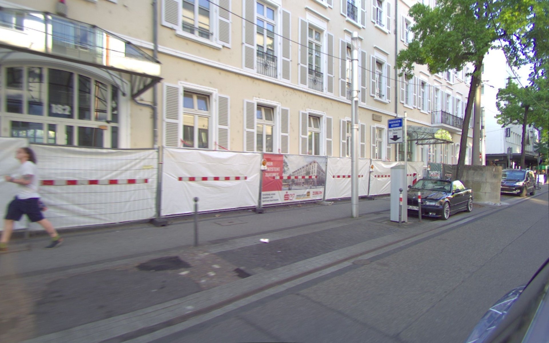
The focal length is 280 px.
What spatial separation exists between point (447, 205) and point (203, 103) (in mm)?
8622

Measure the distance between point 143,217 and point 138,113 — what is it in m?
2.81

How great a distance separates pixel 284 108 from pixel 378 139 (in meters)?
7.95

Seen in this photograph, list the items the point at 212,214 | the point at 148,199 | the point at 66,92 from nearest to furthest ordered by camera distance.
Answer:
the point at 148,199, the point at 212,214, the point at 66,92

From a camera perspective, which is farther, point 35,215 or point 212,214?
point 212,214

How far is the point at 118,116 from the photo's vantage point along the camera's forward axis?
7.77 meters

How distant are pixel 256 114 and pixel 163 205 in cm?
516

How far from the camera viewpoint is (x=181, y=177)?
25.7 feet

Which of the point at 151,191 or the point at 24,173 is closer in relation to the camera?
the point at 24,173

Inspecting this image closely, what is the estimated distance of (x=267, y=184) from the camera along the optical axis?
10.0 metres

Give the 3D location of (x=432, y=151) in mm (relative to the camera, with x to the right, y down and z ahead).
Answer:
(12277, -1252, 21503)

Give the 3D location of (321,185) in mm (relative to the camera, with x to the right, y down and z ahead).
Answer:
(2124, 701, 11960)

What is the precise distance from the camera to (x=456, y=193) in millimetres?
9844

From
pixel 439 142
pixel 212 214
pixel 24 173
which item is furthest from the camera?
pixel 439 142

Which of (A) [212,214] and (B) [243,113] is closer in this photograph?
(A) [212,214]

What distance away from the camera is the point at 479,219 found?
910 centimetres

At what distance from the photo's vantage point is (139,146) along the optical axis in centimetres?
801

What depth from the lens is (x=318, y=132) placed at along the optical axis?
13.5 meters

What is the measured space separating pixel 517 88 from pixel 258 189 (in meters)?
28.8

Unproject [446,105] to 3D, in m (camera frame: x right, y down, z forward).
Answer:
(14.61, -5.02, 23.60)

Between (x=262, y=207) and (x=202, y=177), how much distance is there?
121 inches

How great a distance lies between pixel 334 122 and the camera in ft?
45.7

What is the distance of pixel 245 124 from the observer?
10364 millimetres
